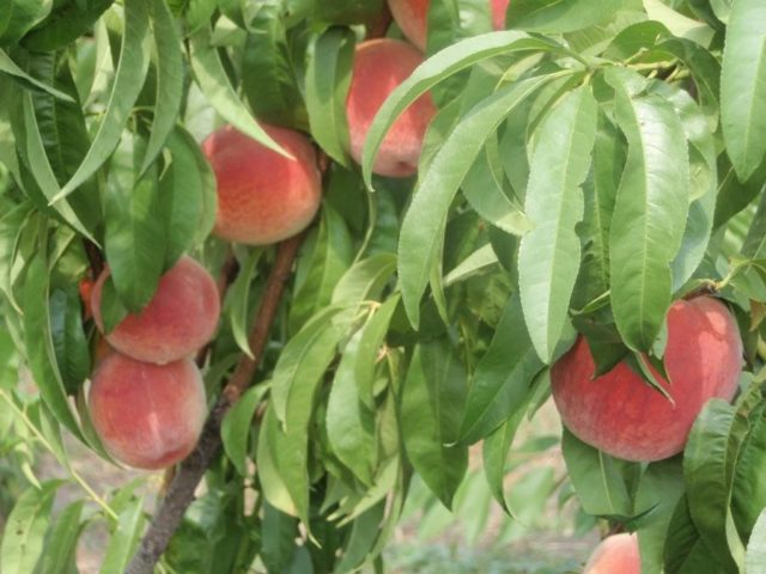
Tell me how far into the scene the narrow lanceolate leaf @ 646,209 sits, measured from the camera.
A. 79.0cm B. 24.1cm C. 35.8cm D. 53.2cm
A
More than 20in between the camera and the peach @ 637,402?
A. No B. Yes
B
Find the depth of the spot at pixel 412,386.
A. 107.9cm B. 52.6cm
A
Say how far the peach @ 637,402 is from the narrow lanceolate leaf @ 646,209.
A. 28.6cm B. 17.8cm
B
